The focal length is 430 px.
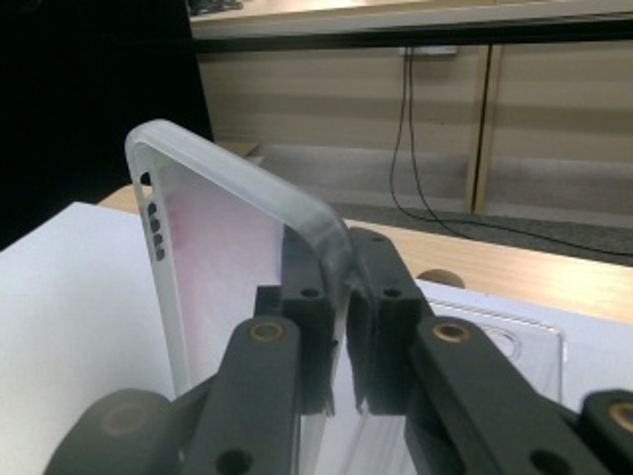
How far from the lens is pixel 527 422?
5.3 cm

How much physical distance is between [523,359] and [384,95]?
49.79 inches

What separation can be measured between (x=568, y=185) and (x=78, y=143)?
1.66 meters

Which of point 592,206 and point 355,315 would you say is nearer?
point 355,315

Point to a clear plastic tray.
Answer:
[509, 341]

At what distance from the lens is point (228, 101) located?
5.638 ft

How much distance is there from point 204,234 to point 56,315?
0.38 metres

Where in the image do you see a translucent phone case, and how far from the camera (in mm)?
(222, 268), 170 mm

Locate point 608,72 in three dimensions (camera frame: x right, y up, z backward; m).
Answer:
(0.800, 0.454, -1.214)

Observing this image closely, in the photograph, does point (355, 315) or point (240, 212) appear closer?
point (355, 315)

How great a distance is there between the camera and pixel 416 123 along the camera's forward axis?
1497mm

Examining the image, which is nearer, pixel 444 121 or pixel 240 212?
pixel 240 212

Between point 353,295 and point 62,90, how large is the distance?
130.4 cm

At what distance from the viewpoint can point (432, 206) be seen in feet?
5.65

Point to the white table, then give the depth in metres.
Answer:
(4,335), 0.431 metres

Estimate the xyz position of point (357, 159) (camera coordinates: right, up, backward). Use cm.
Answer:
(19.3, 37.6, -208.5)

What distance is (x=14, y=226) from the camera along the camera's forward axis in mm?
1017

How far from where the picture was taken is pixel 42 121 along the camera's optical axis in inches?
42.04

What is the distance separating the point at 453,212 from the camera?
1.69m

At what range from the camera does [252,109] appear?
5.571 ft
